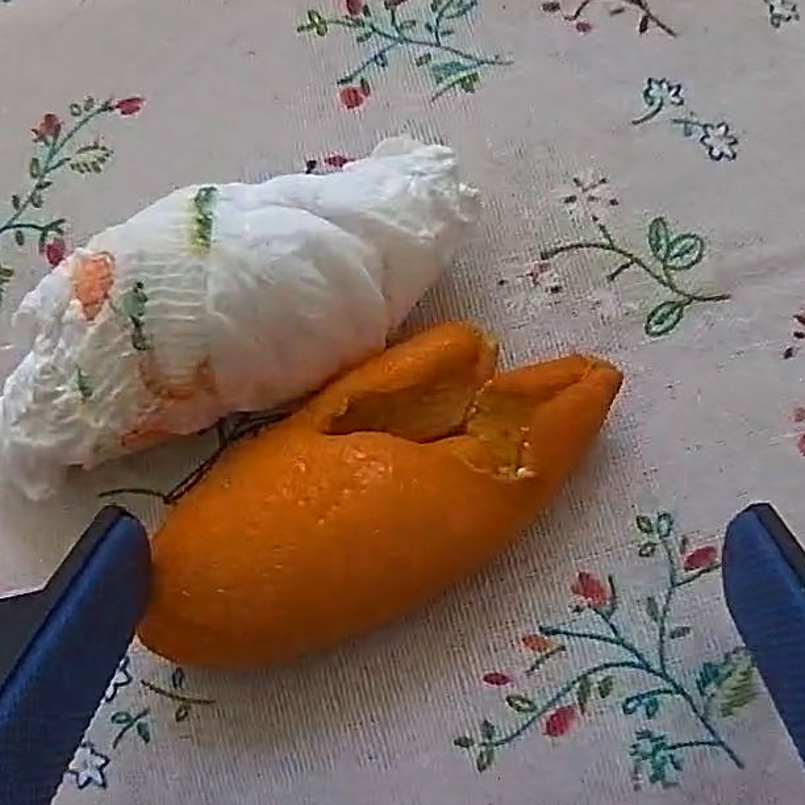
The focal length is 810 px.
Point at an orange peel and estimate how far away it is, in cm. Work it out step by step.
Position in the image: (363, 513)
Edge pixels: (309, 398), (441, 595)
Apparent size = sqrt((441 - 309)^2 + (595 - 398)^2) = 237 px
Physical size: about 3.6 cm
Depth = focal length * physical size / apparent size = 810 * 3.6 / 237 = 12.3 cm
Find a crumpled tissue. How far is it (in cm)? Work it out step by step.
Position in the image: (232, 303)
Edge pixels: (176, 190), (262, 411)
Apparent size = sqrt((262 - 176)^2 + (411 - 190)^2) = 237 px
Physical size: about 3.6 cm
Depth = focal length * physical size / apparent size = 810 * 3.6 / 237 = 12.3 cm
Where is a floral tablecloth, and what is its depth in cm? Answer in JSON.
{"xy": [574, 0], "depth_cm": 17.0}
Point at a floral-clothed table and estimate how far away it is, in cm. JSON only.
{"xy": [574, 78], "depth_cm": 16.2}
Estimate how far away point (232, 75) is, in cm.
16.1
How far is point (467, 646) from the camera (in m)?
0.125
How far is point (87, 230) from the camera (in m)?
0.148
